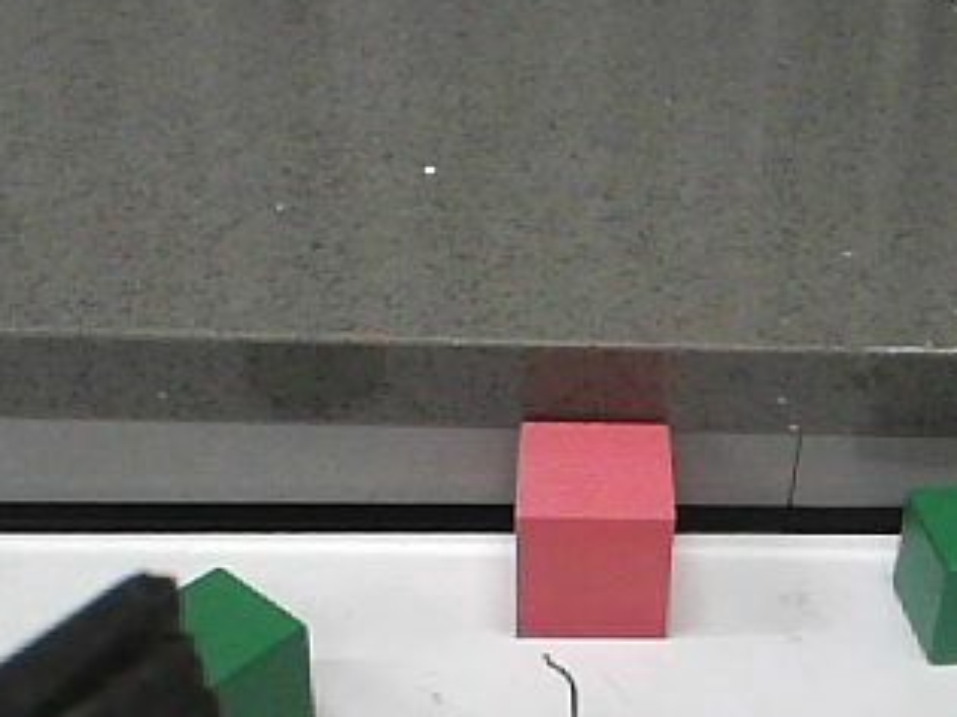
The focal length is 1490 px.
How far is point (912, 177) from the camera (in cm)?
72.5
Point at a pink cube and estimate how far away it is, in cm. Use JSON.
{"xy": [600, 484], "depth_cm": 56.3}
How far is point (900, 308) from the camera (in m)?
0.618
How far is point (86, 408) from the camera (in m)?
0.591
